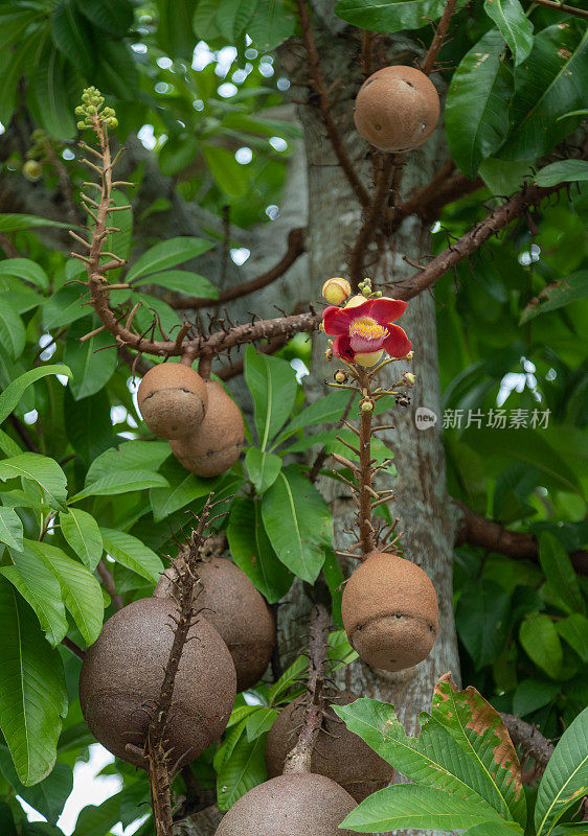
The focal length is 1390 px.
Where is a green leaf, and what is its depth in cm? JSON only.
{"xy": [478, 105], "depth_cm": 174.4}
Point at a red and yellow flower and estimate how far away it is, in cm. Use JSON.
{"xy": [366, 329], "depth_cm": 127.8}
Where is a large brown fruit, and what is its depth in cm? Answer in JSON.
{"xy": [140, 681], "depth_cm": 140.1}
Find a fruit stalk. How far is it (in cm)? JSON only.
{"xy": [313, 693], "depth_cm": 151.2}
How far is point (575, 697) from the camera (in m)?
1.97
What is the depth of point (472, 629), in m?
2.00
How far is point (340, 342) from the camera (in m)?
1.29
